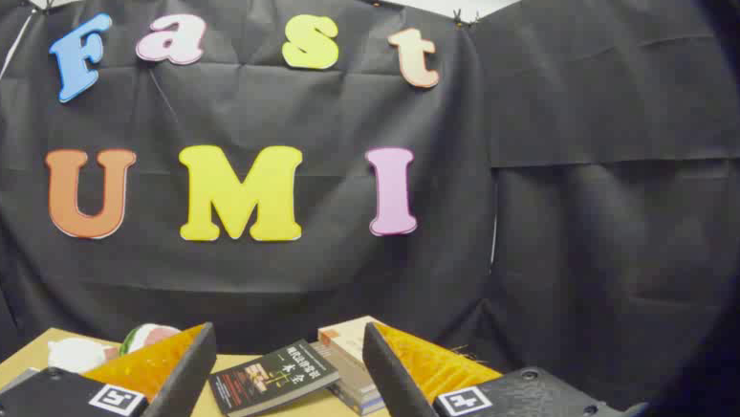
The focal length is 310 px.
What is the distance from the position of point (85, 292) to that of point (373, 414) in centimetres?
91.5

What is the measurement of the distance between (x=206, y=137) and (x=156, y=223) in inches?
12.90

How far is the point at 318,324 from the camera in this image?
90.9 centimetres

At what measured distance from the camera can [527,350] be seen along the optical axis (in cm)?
89.5

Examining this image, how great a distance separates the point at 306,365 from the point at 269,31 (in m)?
1.118

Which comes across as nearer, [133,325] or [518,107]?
[133,325]

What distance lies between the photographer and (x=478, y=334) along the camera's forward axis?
1.122 m

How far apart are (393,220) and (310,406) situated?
675 millimetres

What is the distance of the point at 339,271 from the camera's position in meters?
0.931

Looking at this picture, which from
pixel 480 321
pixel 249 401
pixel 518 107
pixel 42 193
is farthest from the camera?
pixel 480 321

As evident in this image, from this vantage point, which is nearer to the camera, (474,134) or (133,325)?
(133,325)

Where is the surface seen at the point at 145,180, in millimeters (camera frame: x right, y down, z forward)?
(-631, -85, 705)

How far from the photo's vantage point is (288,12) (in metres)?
0.853

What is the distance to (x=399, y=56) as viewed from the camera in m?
1.010

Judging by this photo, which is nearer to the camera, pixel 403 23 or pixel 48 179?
pixel 48 179

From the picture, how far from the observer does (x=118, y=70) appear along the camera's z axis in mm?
635

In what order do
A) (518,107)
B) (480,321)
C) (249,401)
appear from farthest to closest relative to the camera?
(480,321), (518,107), (249,401)

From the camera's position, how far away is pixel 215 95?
77.4 centimetres

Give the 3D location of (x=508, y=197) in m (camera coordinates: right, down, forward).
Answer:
(0.529, -0.038, 1.084)

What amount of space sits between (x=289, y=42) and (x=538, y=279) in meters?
1.252

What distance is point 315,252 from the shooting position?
2.965 ft

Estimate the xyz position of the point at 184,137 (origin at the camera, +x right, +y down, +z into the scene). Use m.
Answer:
(-0.525, -0.234, 0.744)

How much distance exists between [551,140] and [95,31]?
168.4 centimetres
